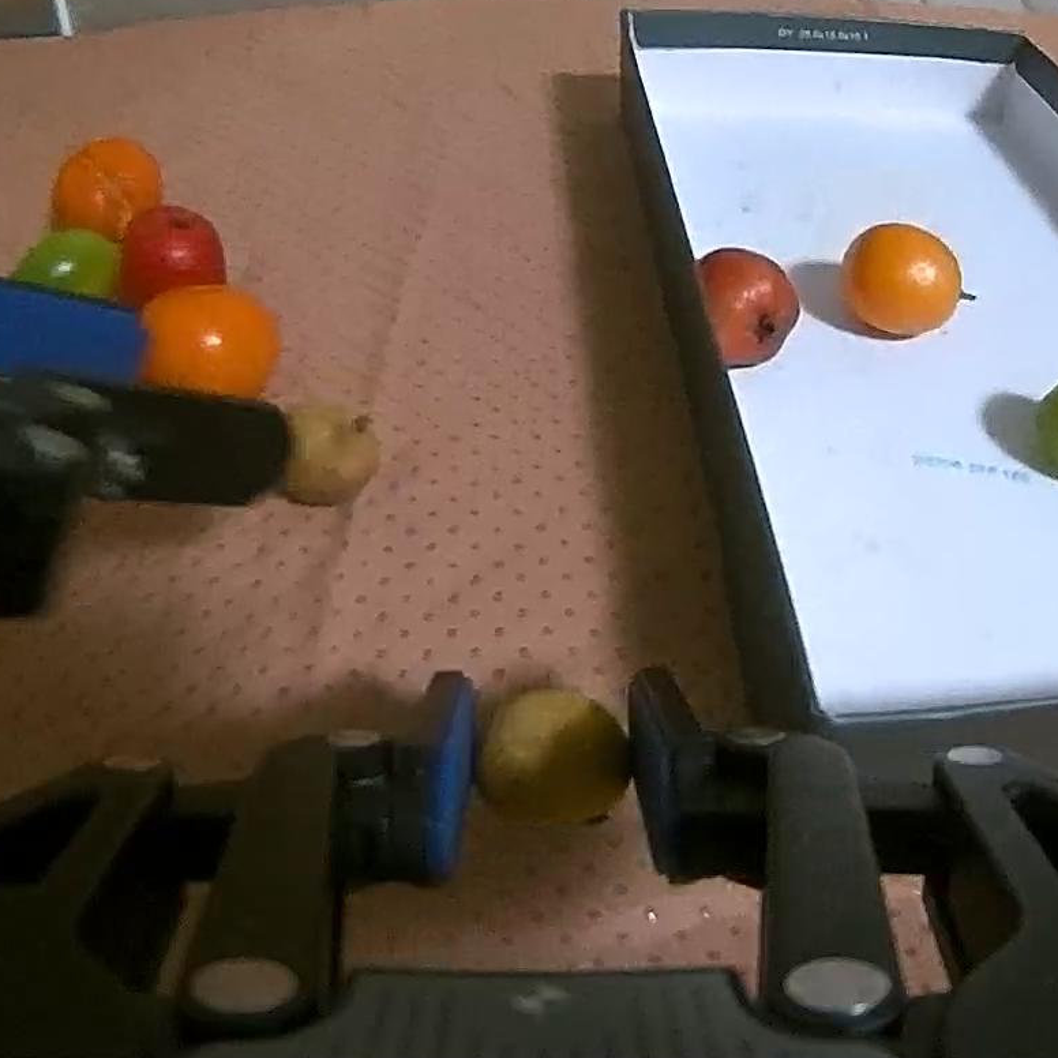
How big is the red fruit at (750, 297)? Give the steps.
Physical span: about 3.0 cm
Endpoints: (736, 248), (769, 359)
Span in the image = sqrt((769 - 736)^2 + (359 - 248)^2) = 116 px
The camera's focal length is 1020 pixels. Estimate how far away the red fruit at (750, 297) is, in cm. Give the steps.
Distance = focal length * physical span / span in the image = 1020 * 3.0 / 116 = 26.4 cm
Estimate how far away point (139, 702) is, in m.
0.197
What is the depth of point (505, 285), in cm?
30.1
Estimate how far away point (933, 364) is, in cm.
27.2
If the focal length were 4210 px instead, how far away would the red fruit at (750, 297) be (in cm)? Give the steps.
Distance = focal length * physical span / span in the image = 4210 * 3.0 / 116 = 108.9 cm
